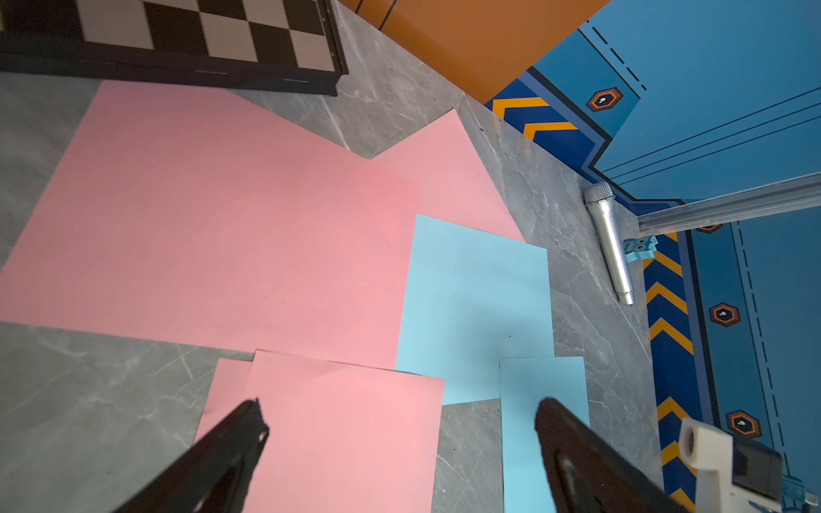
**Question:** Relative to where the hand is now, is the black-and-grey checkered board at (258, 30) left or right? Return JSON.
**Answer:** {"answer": "left"}

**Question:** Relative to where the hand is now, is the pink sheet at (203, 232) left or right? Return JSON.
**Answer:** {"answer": "left"}

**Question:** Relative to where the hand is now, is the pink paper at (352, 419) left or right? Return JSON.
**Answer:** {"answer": "left"}

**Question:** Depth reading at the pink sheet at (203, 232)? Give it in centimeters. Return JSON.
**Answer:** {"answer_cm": 24.0}

